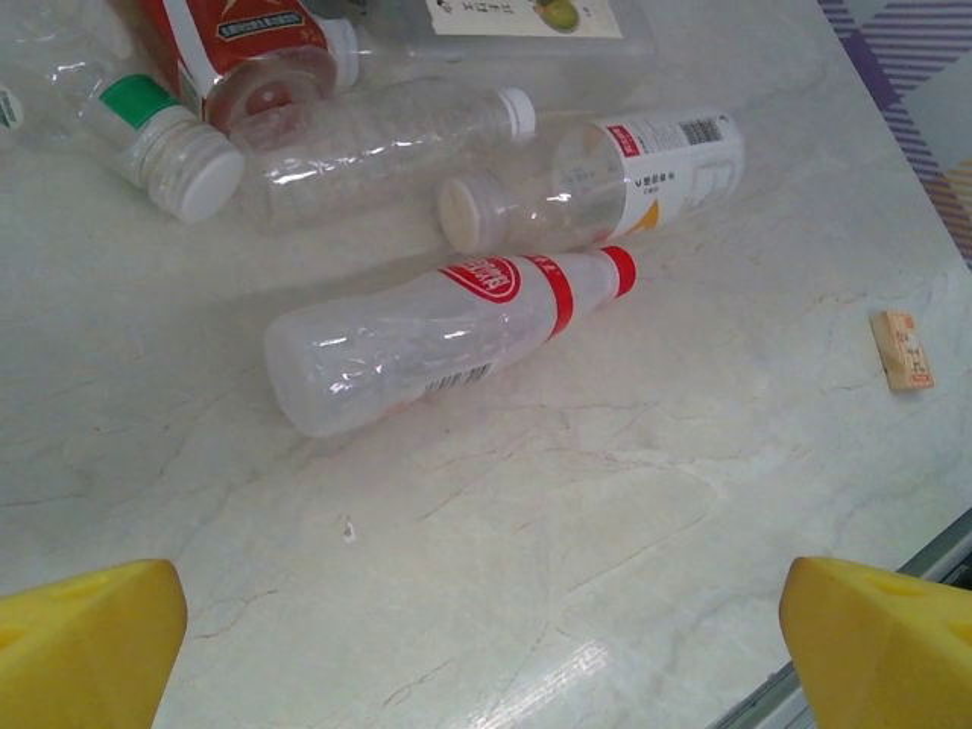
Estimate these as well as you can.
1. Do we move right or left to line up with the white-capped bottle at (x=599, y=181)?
Right, as far as I can tell.
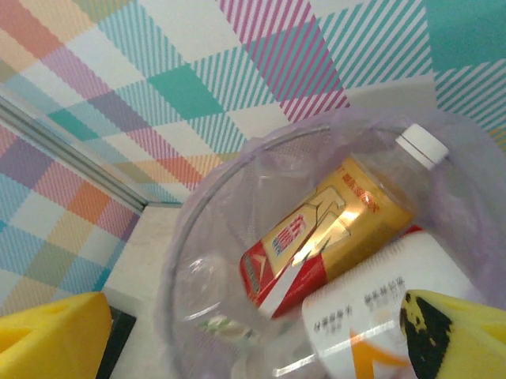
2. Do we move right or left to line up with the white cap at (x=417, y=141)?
Right, as far as I can tell.
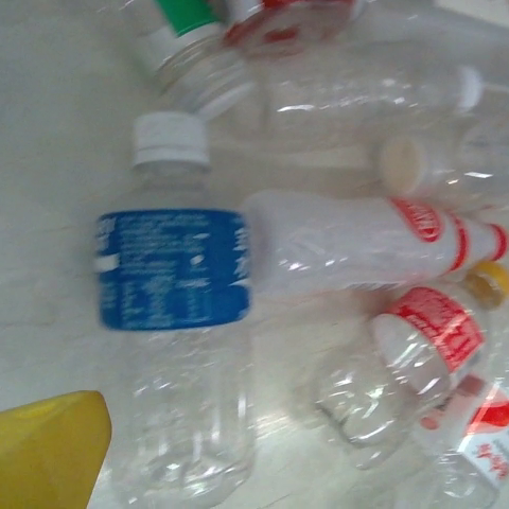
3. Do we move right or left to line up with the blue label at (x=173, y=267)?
Left, as far as I can tell.
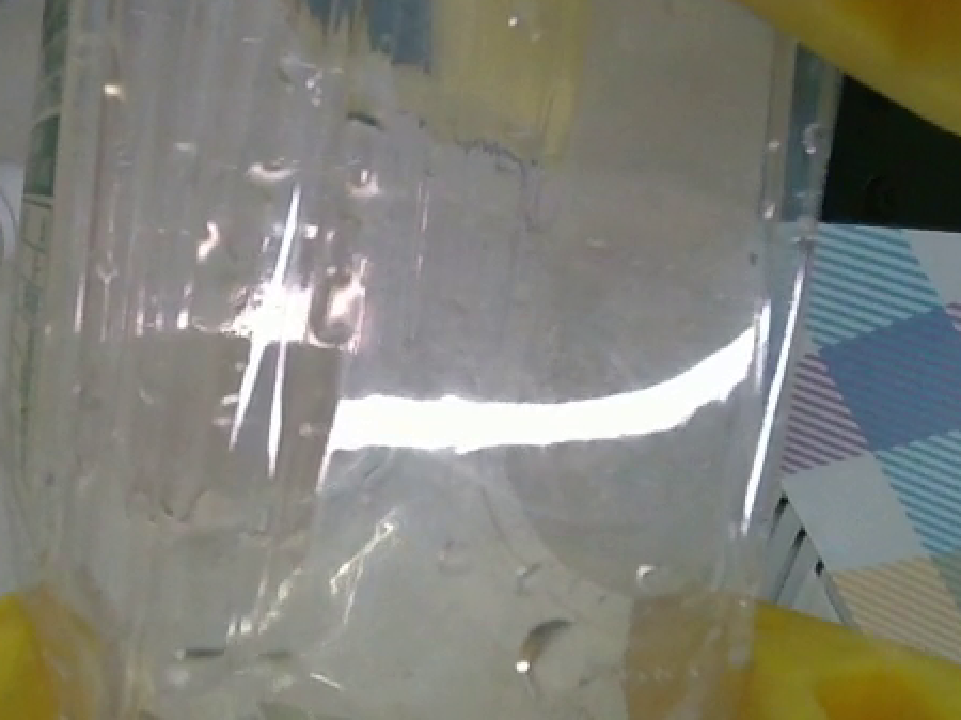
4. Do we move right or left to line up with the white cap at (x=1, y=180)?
Left, as far as I can tell.
